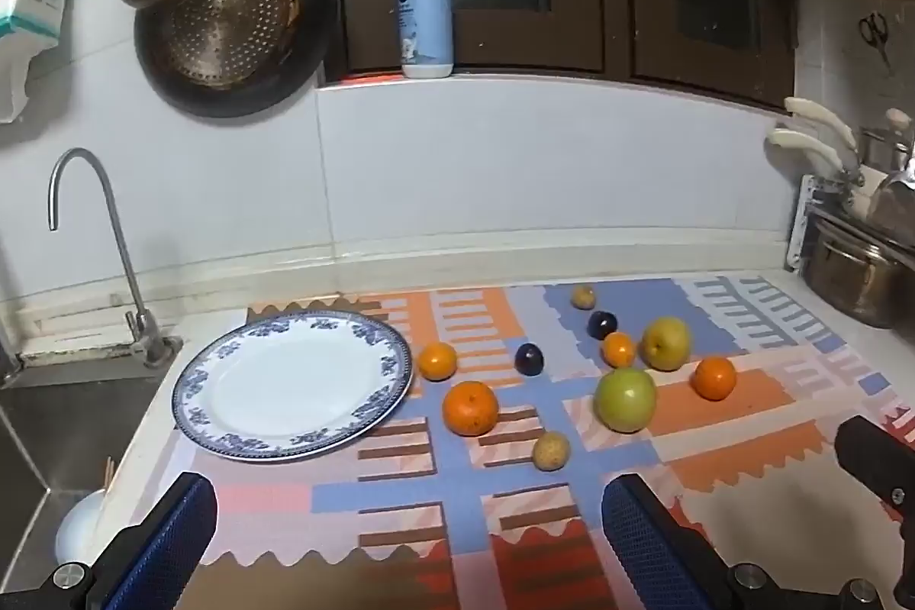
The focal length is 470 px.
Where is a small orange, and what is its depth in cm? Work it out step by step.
Location: (471, 405)
Endpoints: (443, 408), (498, 408)
Apparent span = 498 − 443 = 55 px
True span ≈ 4.0 cm
Distance = focal length × true span / apparent span = 470 × 4.0 / 55 = 34.2 cm
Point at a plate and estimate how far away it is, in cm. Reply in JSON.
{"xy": [293, 385], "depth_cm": 40.5}
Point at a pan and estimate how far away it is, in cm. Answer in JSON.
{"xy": [225, 50], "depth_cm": 37.6}
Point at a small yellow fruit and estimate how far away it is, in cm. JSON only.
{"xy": [552, 450], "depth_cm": 29.8}
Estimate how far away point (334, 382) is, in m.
0.41
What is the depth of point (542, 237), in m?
0.55
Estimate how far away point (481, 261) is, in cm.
55.4
